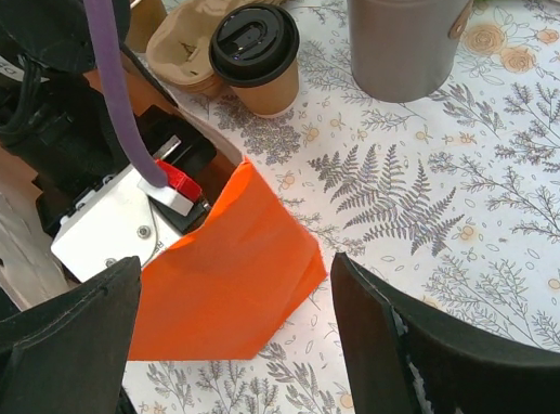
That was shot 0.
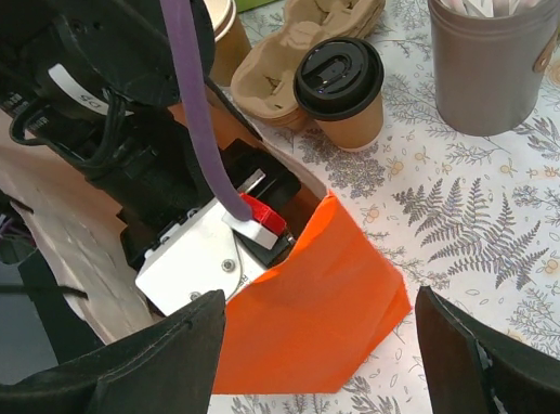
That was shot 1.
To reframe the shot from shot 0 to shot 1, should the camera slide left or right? left
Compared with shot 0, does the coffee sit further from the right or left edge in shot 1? left
